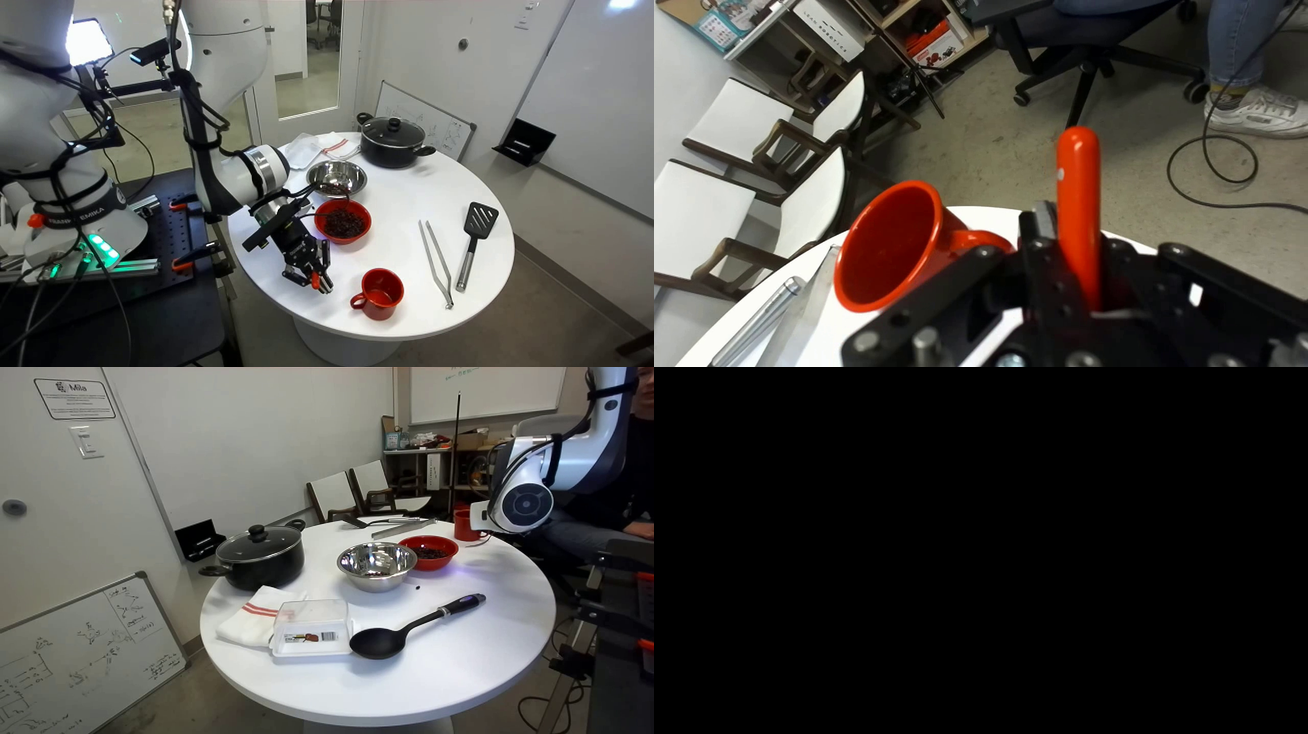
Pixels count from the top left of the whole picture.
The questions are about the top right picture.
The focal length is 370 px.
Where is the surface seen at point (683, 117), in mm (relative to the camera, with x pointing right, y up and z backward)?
(-1356, 305, -1713)

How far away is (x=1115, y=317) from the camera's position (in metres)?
0.098

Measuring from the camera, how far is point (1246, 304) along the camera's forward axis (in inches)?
3.98

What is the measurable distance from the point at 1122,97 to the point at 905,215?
1.266m

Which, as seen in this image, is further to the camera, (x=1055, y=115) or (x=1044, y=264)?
(x=1055, y=115)

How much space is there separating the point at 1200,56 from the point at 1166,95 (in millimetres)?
179

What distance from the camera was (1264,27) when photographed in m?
0.811

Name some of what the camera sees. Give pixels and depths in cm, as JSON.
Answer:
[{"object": "spoon", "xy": [1078, 188], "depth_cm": 11.6}]

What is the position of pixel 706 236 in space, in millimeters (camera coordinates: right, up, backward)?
(-1019, -200, -1397)

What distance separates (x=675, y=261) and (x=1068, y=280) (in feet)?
5.279

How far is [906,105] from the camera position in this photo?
2.396 m

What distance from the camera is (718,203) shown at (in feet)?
4.915

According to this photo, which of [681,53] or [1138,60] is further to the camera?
[681,53]

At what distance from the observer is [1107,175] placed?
120.4 centimetres

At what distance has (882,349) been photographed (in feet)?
0.266

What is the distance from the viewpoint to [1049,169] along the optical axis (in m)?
1.378

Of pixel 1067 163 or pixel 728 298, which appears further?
pixel 728 298

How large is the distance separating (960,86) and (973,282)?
2.170 metres
